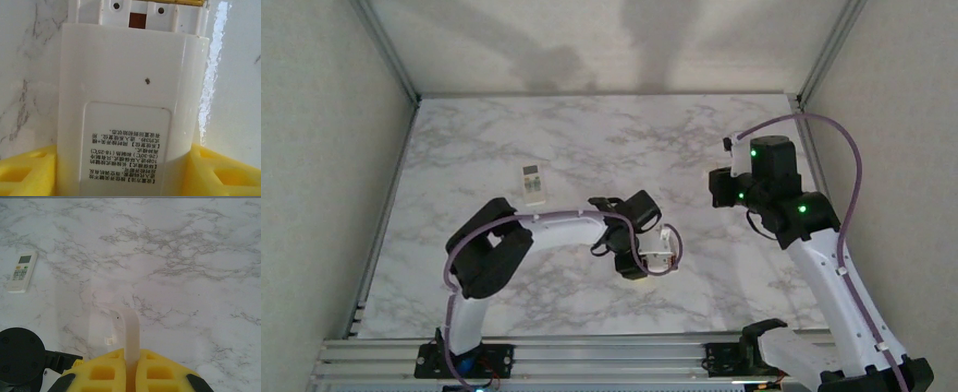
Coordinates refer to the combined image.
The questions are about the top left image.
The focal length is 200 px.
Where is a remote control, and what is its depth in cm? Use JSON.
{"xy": [129, 75], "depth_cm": 6.3}
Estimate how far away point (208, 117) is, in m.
0.091
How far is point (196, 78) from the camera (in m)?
0.066
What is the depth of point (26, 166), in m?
0.070
